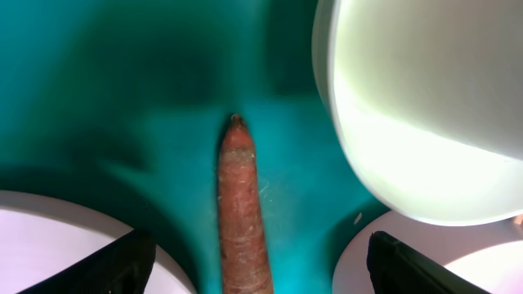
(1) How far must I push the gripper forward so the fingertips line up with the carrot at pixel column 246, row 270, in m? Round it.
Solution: 0.01 meters
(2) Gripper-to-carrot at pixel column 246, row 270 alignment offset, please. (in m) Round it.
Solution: 0.01 meters left, 0.03 meters down
